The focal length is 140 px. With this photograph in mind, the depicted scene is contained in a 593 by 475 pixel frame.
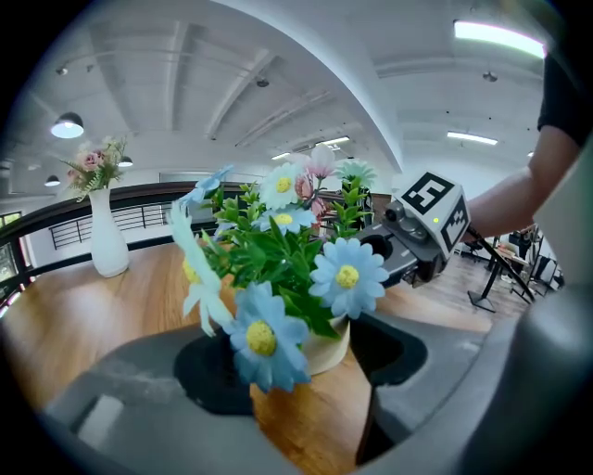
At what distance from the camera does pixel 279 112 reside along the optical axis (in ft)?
9.701

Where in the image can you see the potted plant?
[278, 250]

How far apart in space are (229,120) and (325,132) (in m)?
3.022

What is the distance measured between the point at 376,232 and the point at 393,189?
4.909 m

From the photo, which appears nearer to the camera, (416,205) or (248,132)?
(416,205)

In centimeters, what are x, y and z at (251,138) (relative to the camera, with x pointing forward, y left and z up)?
(435.1, 177.9, 379.2)

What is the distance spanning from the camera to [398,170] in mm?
3178

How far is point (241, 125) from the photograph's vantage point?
3637 mm

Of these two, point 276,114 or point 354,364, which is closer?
point 354,364

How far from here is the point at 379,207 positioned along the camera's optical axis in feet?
14.230

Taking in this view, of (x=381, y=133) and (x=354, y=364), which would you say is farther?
(x=381, y=133)

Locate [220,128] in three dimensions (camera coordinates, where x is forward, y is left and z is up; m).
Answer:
(3.653, 2.694, 3.863)

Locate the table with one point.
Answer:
(56, 316)

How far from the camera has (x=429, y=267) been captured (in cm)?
12.6

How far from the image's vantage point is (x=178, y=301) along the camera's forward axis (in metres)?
0.171

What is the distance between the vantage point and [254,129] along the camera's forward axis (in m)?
3.754

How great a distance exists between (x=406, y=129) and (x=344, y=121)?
5.690 feet

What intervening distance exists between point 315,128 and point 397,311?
4918 millimetres

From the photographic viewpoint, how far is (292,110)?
275.8 centimetres
